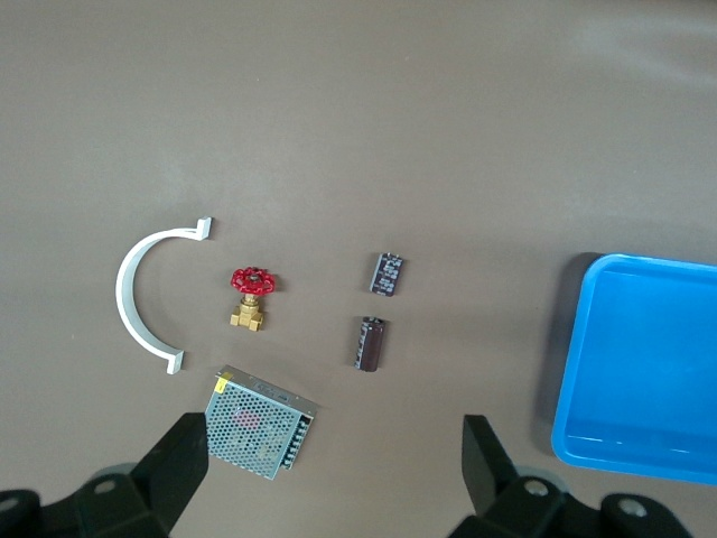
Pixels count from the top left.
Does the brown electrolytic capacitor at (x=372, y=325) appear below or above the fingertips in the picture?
above
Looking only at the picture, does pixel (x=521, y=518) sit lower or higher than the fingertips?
lower
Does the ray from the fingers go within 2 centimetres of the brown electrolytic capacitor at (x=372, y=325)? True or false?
false
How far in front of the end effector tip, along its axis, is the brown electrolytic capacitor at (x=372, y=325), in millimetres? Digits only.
350
